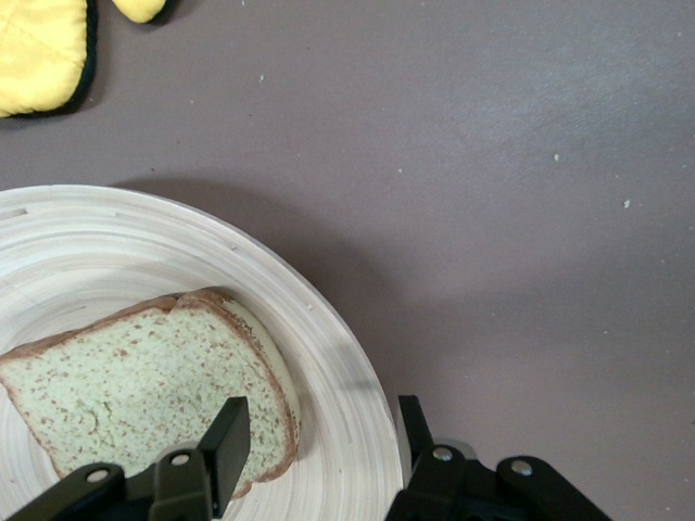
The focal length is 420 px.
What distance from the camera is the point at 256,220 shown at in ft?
0.728

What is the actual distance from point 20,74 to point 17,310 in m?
0.120

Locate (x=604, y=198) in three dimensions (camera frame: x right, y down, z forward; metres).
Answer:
(0.124, -0.031, 0.203)

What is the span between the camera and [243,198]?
0.723ft

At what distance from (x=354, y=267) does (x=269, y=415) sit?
8.3 cm

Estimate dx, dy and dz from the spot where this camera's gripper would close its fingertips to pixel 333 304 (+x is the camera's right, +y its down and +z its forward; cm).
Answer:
(0.2, -3.7, 6.0)

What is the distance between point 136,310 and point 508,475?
6.71 inches

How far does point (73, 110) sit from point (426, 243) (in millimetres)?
199

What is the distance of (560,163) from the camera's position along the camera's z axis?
0.202 metres

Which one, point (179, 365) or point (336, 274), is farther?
point (336, 274)

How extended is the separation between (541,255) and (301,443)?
0.509 ft

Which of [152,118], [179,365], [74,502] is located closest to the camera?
[74,502]

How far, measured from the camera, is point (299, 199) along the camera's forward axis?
0.713 ft

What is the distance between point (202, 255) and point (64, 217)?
2.64 inches

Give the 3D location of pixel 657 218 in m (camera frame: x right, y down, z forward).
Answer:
(0.149, -0.021, 0.202)

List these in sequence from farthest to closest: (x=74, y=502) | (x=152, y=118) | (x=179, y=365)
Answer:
(x=152, y=118) → (x=179, y=365) → (x=74, y=502)

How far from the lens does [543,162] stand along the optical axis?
0.666 feet

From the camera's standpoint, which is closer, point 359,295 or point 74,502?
point 74,502

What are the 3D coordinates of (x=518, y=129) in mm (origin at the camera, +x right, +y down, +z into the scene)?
(81, -64, 202)

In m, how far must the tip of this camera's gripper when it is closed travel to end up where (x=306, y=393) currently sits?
0.043

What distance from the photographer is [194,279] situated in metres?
0.202

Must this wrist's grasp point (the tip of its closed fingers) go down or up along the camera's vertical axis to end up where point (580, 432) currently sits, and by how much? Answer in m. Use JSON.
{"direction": "down", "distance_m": 0.030}

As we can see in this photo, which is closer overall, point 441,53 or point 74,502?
point 74,502

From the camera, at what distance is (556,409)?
0.219 m

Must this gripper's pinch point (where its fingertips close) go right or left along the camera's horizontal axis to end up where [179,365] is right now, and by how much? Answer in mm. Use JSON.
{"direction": "left", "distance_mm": 70}

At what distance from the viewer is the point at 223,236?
18.2 cm

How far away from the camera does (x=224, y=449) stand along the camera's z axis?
0.419 feet
